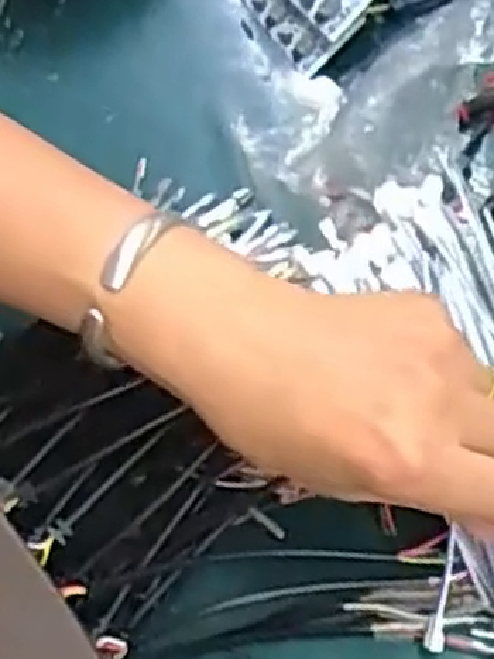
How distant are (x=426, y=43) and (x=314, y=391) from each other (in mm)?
225

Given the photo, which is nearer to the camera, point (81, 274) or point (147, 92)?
point (81, 274)

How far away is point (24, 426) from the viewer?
0.446m

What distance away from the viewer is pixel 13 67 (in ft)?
1.828

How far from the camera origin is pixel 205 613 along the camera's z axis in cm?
43.3

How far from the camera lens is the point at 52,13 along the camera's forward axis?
0.566 metres

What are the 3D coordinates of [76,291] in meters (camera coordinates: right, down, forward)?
(-0.058, -0.013, 0.375)

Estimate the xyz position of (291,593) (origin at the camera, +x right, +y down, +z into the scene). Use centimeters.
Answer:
(1.8, 10.5, 42.8)

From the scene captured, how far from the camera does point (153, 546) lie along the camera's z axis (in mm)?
443

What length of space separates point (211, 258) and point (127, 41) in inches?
8.49

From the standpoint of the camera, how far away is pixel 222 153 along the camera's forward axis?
526 mm

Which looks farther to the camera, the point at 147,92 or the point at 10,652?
the point at 147,92

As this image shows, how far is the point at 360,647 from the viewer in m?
0.423

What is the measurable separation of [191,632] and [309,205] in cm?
19.8

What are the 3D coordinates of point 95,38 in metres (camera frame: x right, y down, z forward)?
(-0.077, -0.148, 0.558)

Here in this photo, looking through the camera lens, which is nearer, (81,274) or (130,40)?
(81,274)

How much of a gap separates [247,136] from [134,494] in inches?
7.31

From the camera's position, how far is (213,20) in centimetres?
55.0

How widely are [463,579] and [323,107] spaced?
23.6cm

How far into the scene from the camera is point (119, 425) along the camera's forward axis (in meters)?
0.450

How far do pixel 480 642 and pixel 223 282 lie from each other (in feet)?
0.569
